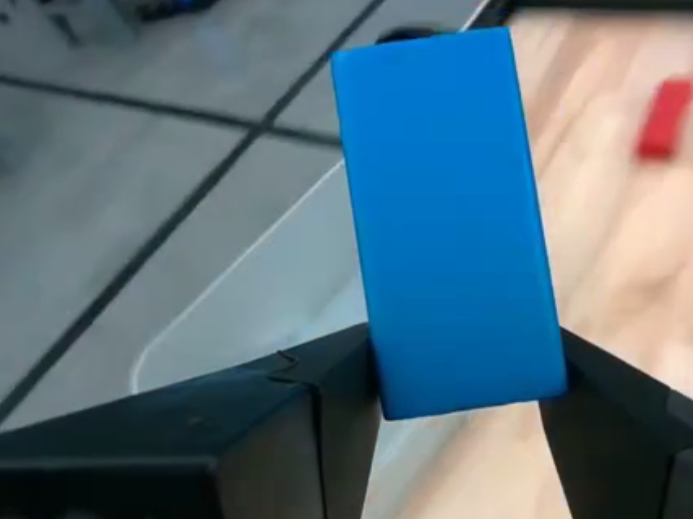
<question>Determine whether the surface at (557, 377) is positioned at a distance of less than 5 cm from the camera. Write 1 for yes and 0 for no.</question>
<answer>0</answer>
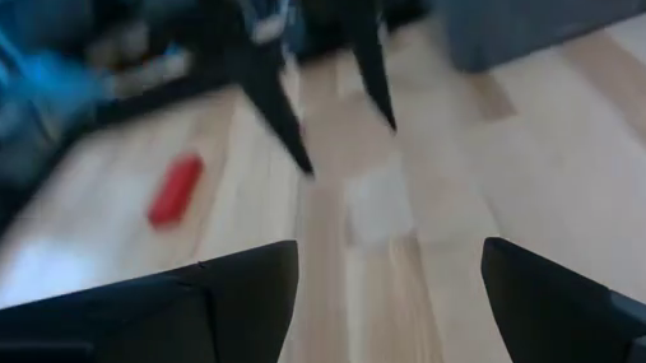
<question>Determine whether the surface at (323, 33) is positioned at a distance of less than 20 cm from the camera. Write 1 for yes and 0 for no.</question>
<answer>0</answer>
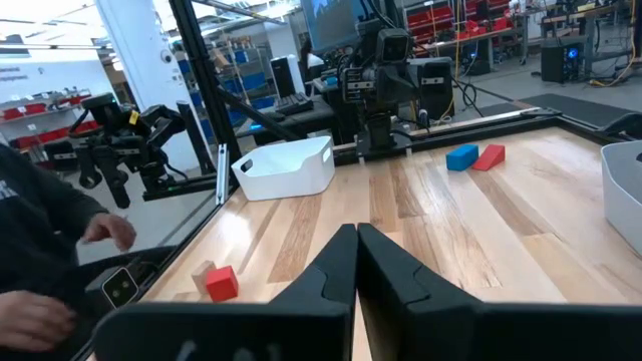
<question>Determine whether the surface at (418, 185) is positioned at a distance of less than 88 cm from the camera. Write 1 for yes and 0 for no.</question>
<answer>1</answer>
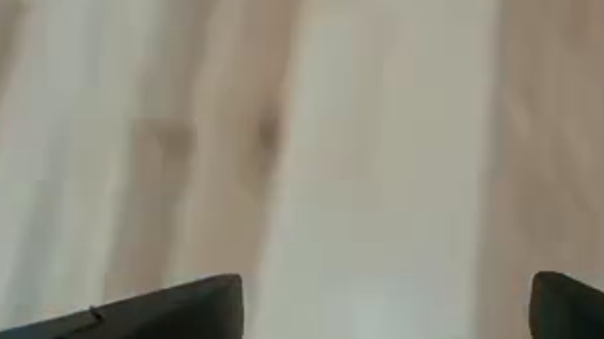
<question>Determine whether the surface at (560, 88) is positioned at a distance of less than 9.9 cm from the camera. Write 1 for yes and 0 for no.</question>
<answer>0</answer>
